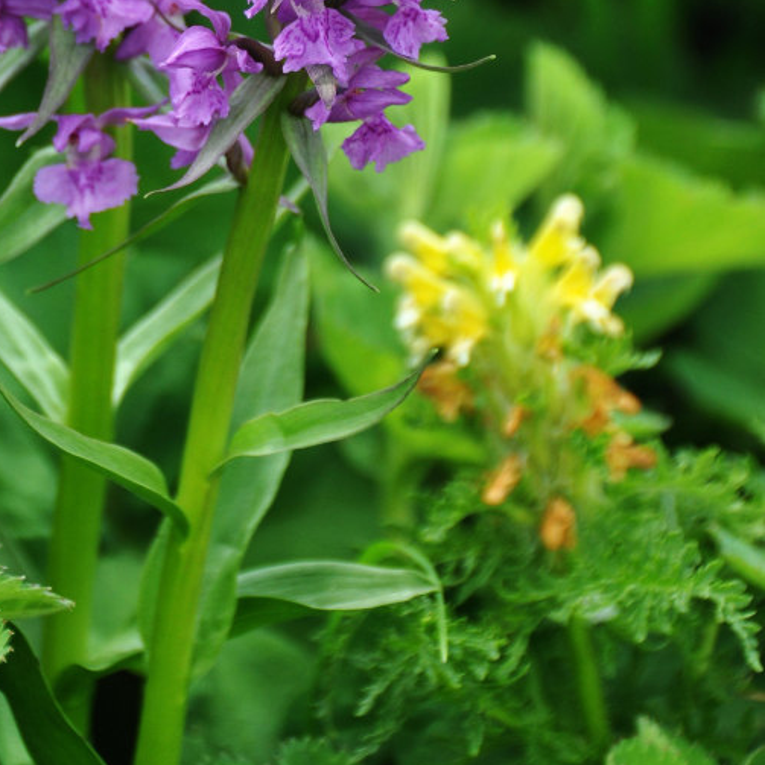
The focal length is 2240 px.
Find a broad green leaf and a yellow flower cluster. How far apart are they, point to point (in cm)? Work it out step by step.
Broad green leaf: at (265, 475), depth ≈ 31.1 cm
Yellow flower cluster: at (523, 356), depth ≈ 32.7 cm
Difference in the image plane ≈ 4.1 cm
Depth difference = 32.7 − 31.1 = 1.6 cm
Total distance = √(difference in the image plane² + depth difference²) = √(4.1² + 1.6²) = 4.4 cm
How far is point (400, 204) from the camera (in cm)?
40.8
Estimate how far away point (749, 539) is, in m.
0.322
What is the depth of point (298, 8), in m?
0.260
